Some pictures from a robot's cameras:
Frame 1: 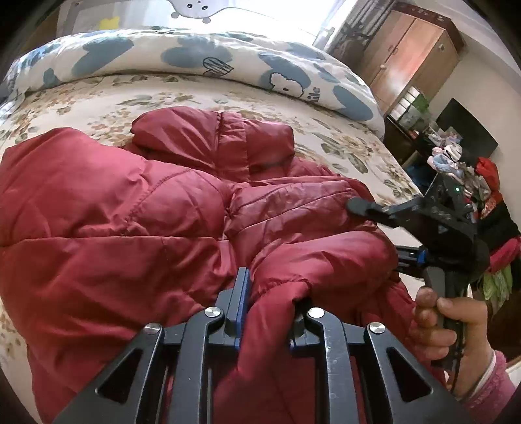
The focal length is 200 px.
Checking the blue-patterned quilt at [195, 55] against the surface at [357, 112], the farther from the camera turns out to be the surface at [357, 112].
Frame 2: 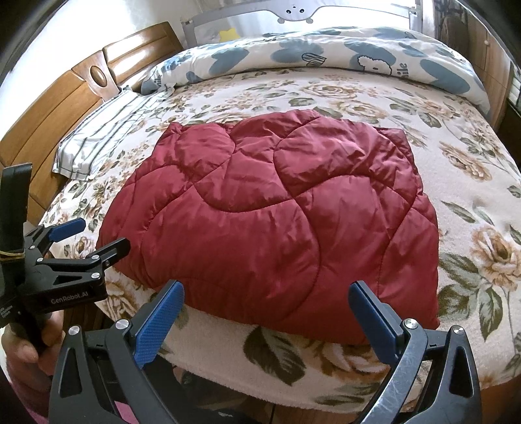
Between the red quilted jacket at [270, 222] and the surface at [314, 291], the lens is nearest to the surface at [314, 291].
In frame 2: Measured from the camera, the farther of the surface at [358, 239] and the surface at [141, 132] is the surface at [141, 132].
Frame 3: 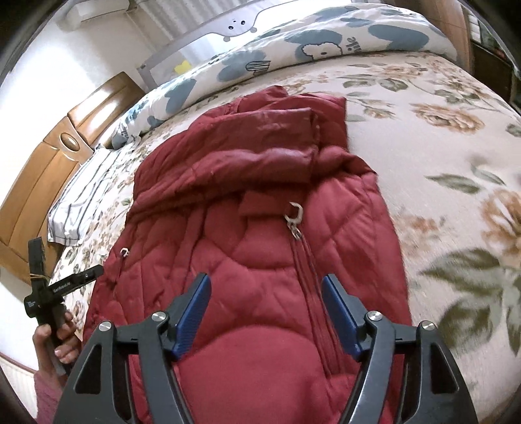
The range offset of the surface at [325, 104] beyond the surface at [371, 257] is 10.2 cm.
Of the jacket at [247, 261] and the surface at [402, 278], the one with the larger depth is the jacket at [247, 261].
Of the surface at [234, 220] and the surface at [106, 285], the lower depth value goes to the surface at [234, 220].
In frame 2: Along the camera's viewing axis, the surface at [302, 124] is 24.9 cm out.
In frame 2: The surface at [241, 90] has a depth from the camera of 60.5 cm.
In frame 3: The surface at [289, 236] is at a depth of 19.2 cm.
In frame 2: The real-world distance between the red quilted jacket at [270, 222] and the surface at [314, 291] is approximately 7.2 cm.
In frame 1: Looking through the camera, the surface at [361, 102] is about 66.3 cm away.
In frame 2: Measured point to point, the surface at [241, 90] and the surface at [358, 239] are 68.1 cm apart.
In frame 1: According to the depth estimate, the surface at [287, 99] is 57.0 cm from the camera.
